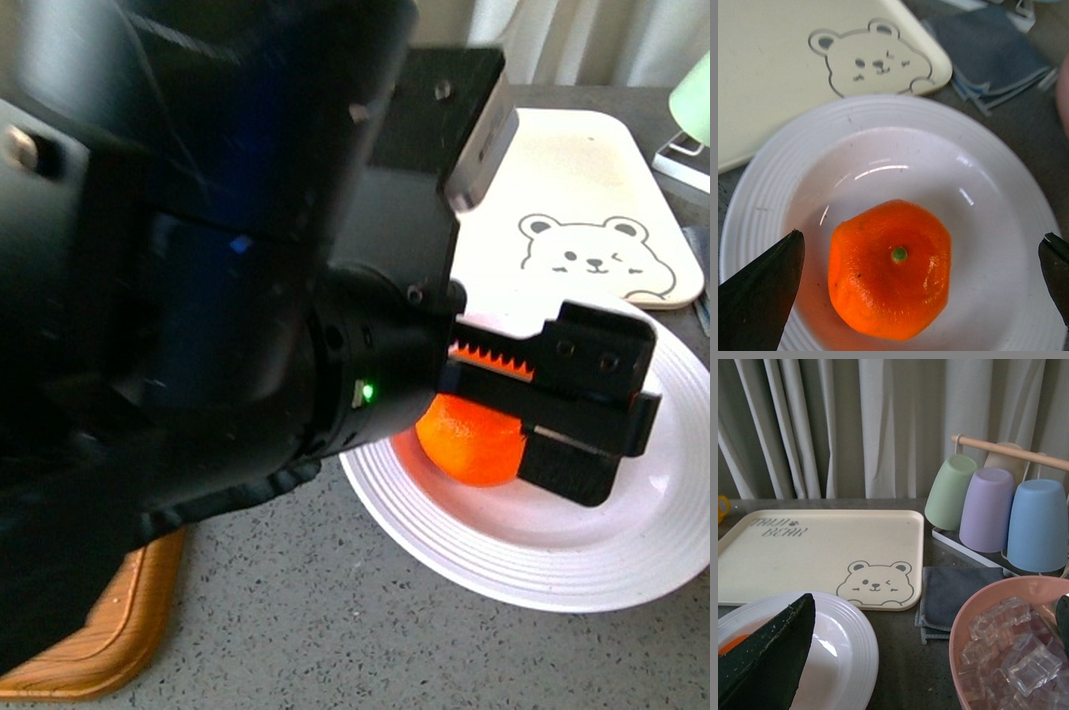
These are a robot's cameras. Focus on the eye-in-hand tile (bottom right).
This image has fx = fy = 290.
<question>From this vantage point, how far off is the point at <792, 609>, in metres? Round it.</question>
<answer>0.09 metres</answer>
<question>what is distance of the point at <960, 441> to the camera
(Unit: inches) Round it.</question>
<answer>19 inches</answer>
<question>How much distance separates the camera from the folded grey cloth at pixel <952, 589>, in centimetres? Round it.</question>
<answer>41 centimetres</answer>
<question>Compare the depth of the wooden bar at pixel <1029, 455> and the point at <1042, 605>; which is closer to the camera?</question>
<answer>the point at <1042, 605></answer>
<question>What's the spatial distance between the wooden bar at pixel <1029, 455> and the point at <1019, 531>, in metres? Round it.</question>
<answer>0.12 metres</answer>
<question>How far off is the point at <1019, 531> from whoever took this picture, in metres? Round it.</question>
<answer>0.36 metres</answer>
